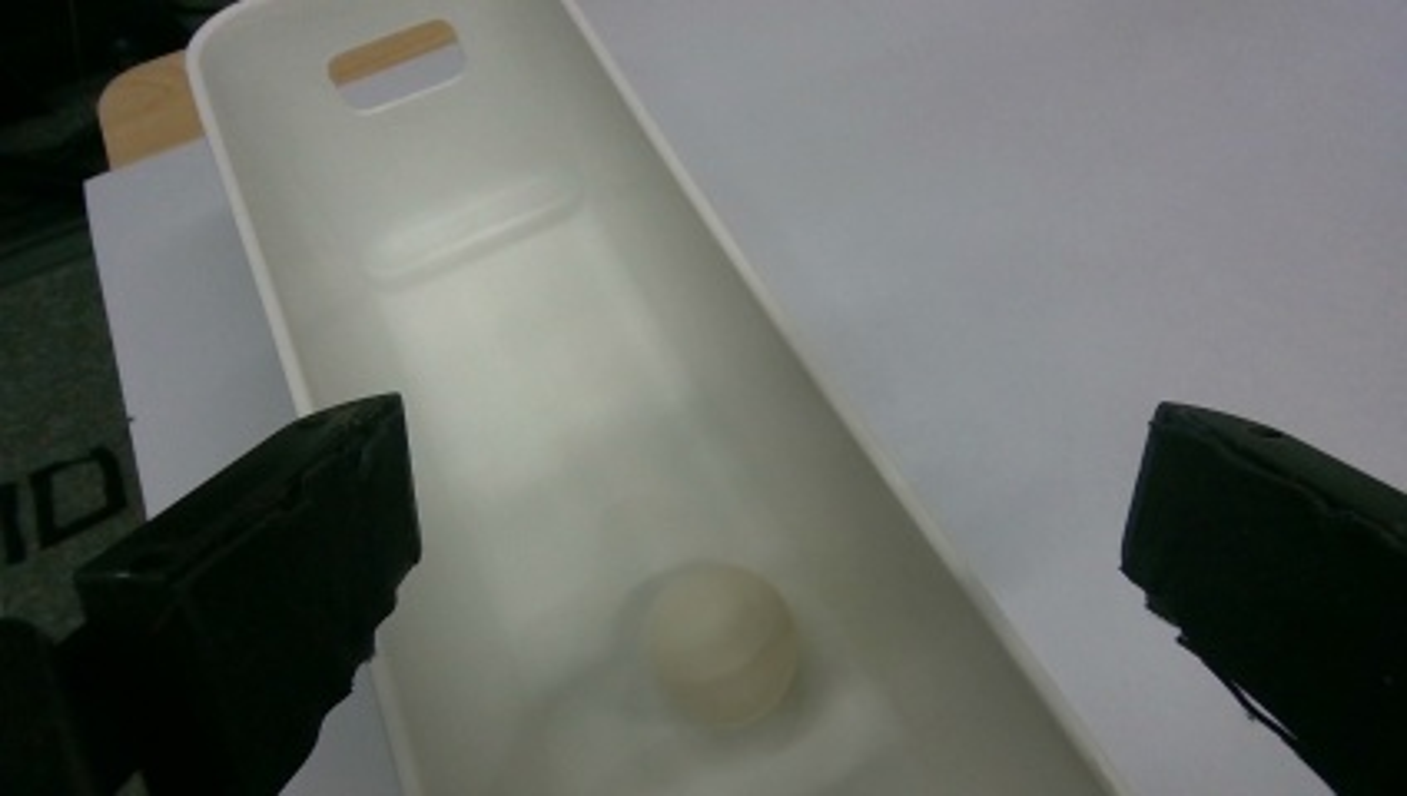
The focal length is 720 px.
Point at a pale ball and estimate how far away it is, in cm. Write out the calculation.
Position in the image: (715, 638)
Endpoints: (721, 565), (721, 721)
Size in pixels = 721 - 565 = 156 px
Physical size ≈ 4.3 cm
Depth = focal length * physical size / size in pixels = 720 * 4.3 / 156 = 19.8 cm
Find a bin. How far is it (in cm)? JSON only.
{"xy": [798, 383], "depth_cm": 14.8}
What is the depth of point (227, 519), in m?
0.060
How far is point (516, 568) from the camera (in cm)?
22.0
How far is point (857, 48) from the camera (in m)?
0.313
